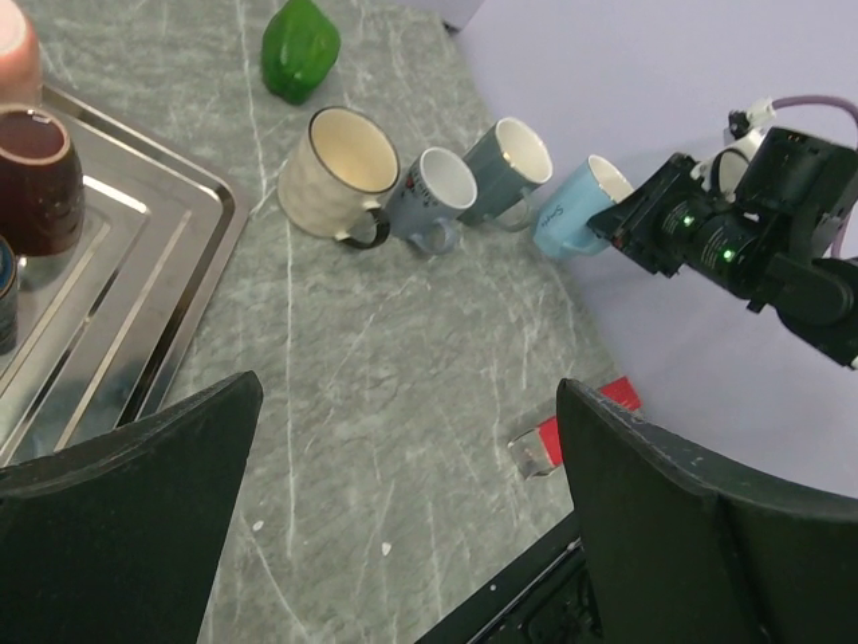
Is the gripper going to be short of the metal tray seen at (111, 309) even after moving 70mm in the direction it points? Reply YES or NO.
Answer: YES
Where is the metal tray left-right relative to the gripper fingers, and how far (mm)? Roughly is fine.
Answer: left: 221mm
Left or right: where is the brown mug seen at (40, 164) relative to the jaws?
Answer: left
From the fingertips, how far forward (along the gripper axis) is the brown mug seen at (40, 164) (mm)? Roughly is fine.
Answer: about 176mm
